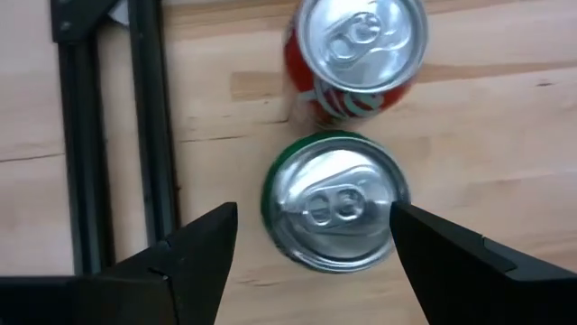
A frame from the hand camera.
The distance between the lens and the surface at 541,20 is 10 in.
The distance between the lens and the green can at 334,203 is 4 in.
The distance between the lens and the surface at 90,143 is 9 in.
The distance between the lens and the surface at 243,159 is 9 in.
